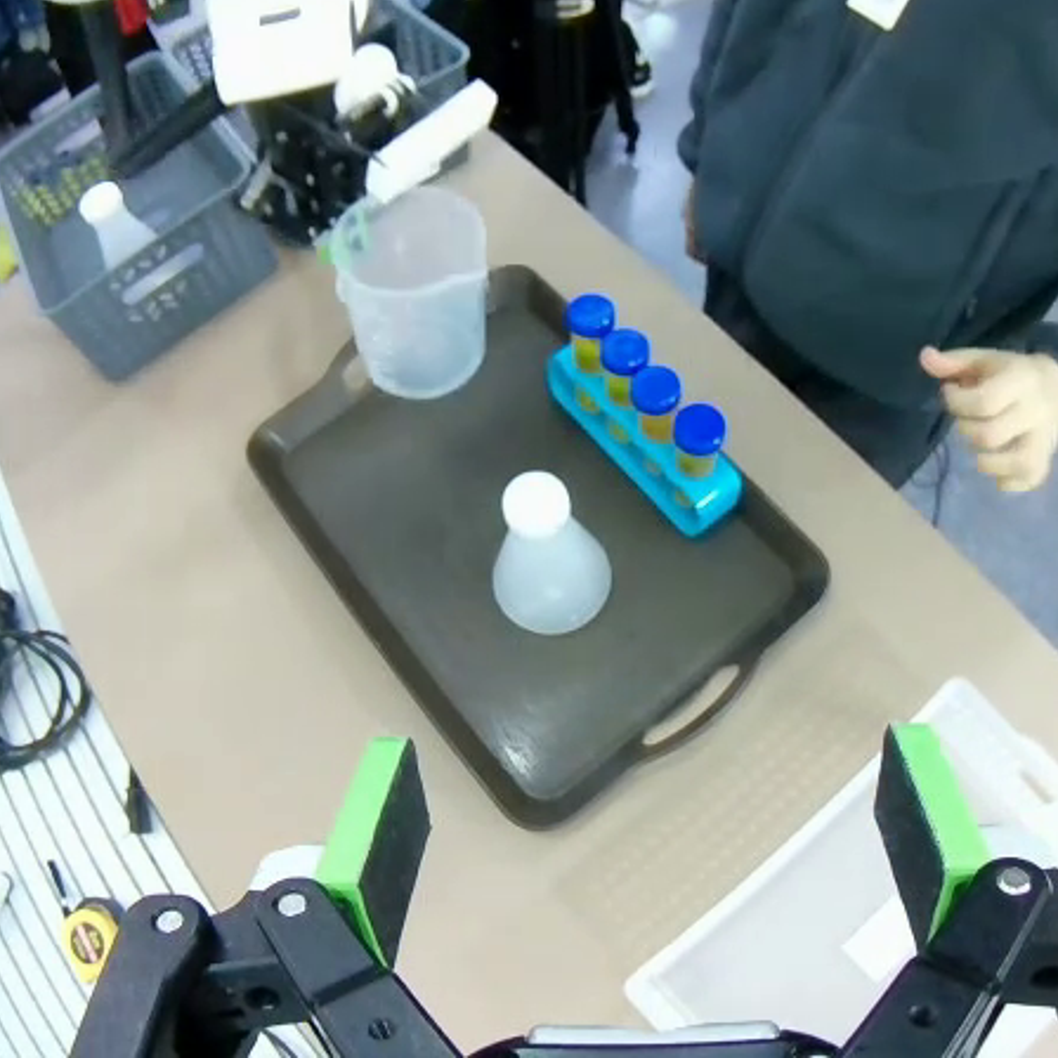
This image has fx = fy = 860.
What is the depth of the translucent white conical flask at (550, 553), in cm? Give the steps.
Real size ≈ 7.2 cm
Opposite edges: (499, 553), (605, 553)
Apparent size = 605 − 499 = 106 px
Depth = focal length × real size ÷ apparent size = 860 × 7.2 ÷ 106 = 58.4 cm
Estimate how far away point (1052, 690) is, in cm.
59.0
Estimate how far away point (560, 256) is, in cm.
75.6
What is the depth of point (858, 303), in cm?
67.2
